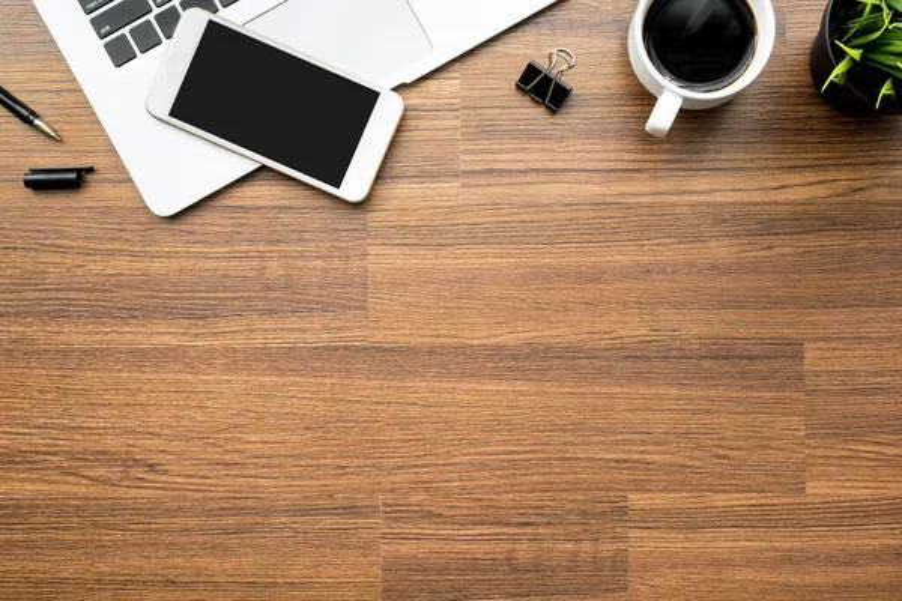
How much distance separates the camera from the black pen cap located at [56, 178]?
(1) 2523mm (2) 1386mm (3) 762mm (4) 419mm
-> (3)
How much distance separates the camera from the white smartphone located at [274, 105]?
(1) 1195mm (2) 759mm (3) 1882mm
-> (2)
How much distance separates the camera from the point at [522, 459]?
(1) 1588mm (2) 770mm
-> (2)
How much distance separates the camera from the point at [826, 385]?
(1) 355mm (2) 766mm (3) 522mm (4) 1125mm
-> (2)
How much distance separates the camera from the point at [573, 69]?
(1) 75mm (2) 351mm (3) 162mm (4) 762mm
-> (4)
How much distance separates the camera from the point at [314, 51]?
(1) 759mm (2) 1424mm (3) 2670mm (4) 405mm
-> (1)
Taking depth into account, what's the distance between the point at [314, 51] and the white smartphone located at [274, 105]?
(1) 40mm (2) 18mm
-> (1)
How far is the point at [522, 459] away from the black pen cap located at [56, 178]?
(1) 163mm (2) 630mm (3) 1238mm (4) 321mm
-> (4)
